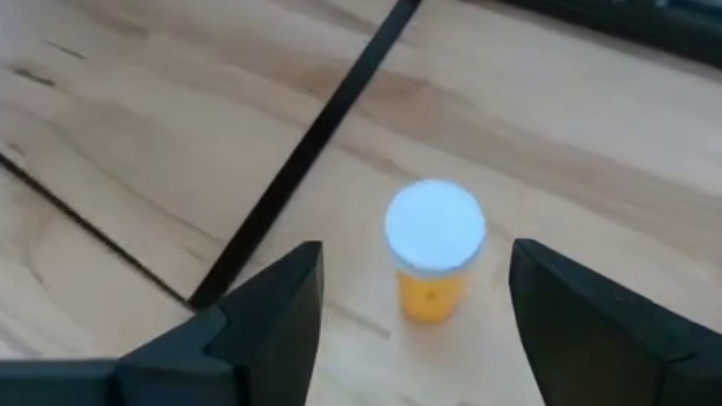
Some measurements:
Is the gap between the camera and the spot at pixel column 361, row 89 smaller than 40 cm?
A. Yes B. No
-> A. Yes
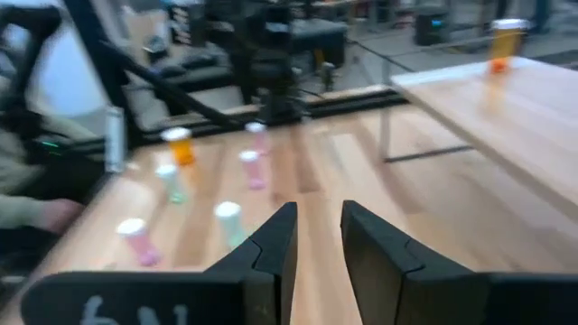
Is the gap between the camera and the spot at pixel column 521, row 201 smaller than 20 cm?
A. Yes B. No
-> B. No
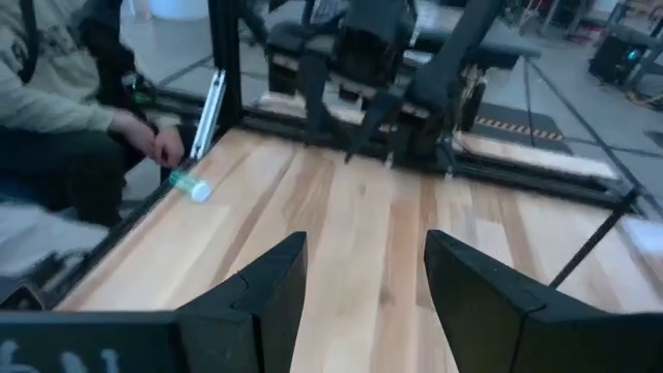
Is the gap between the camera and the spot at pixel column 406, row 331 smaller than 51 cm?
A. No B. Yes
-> B. Yes
